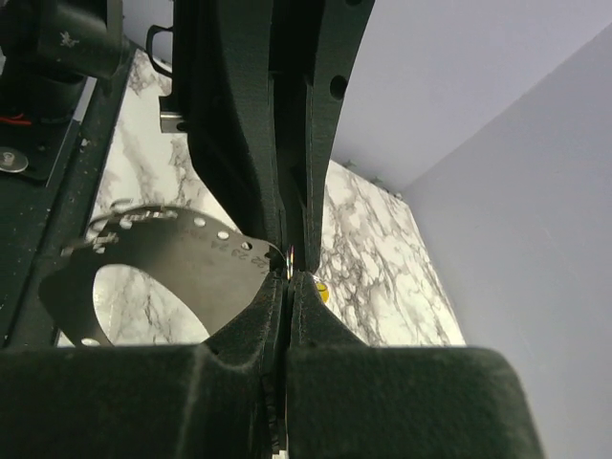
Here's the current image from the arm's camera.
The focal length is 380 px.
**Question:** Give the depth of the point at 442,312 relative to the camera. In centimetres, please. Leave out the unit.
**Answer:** 77.0

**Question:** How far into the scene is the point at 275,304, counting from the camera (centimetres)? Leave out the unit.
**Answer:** 10.4

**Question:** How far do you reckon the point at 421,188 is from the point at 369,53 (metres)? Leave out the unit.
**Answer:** 0.403

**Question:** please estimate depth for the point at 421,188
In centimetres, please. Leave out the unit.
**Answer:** 98.8

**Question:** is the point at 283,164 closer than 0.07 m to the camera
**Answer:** nope

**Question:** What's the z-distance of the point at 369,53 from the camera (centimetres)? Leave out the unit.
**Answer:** 70.7

